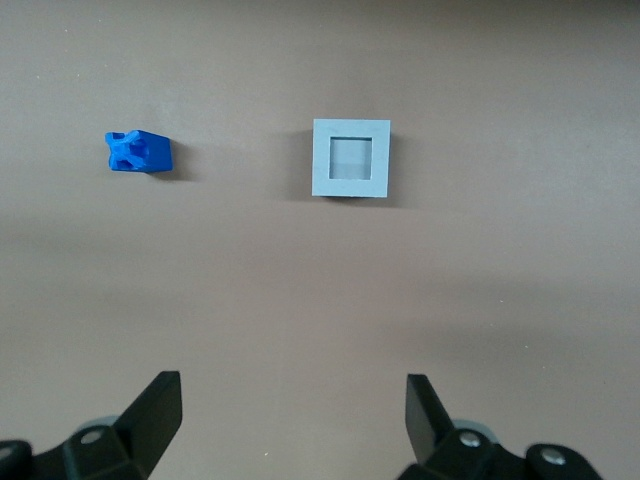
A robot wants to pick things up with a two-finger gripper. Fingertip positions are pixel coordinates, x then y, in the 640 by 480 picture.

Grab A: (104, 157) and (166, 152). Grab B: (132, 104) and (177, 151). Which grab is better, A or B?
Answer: A

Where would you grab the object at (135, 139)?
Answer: [[110, 129], [157, 174]]

